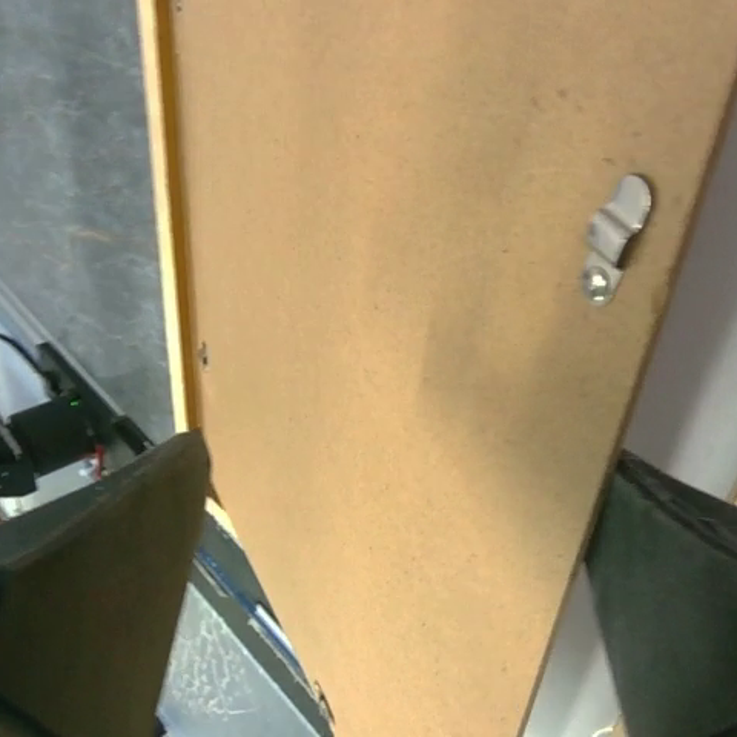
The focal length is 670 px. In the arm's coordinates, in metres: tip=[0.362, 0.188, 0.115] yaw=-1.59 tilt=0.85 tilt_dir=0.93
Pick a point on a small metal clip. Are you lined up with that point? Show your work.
Small metal clip: pixel (619, 218)
Spot straight below the gripper: (440, 414)
Offset right in the image ≈ 0.043 m
Offset up in the image ≈ 0.056 m
Image right, in the arm's axes = (cos(yaw), sin(yaw)) = (cos(-1.59), sin(-1.59)) = (-0.019, -1.000)
Image up, in the arm's axes = (-sin(yaw), cos(yaw)) = (1.000, -0.019)
Move = offset right * image right + offset up * image up = 0.043 * (-0.019, -1.000) + 0.056 * (1.000, -0.019) = (0.055, -0.044) m
New position = tip + move = (0.362, 0.188) + (0.055, -0.044) = (0.417, 0.144) m
Length of the move = sqrt(0.055^2 + (-0.044)^2) = 0.070 m
Lined up (within 0.02 m)? 0.070 >= 0.02, so no
